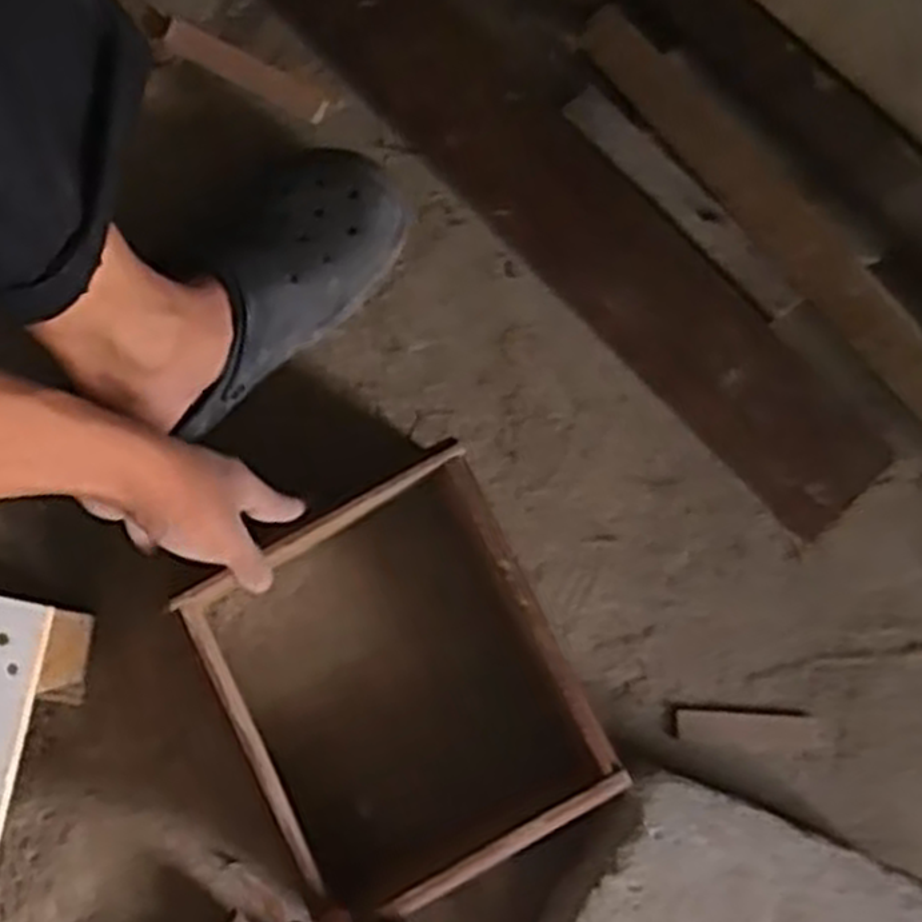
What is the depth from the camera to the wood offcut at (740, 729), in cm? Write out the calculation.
Opposite edges: (674, 729), (823, 737)
Actual size across the view ≈ 9.8 cm
Size in the image = sqrt((823 - 674)^2 + (737 - 729)^2) = 149 px
Focal length ≈ 1070 px
Depth = focal length * actual size / size in the image = 1070 * 9.8 / 149 = 70.4 cm
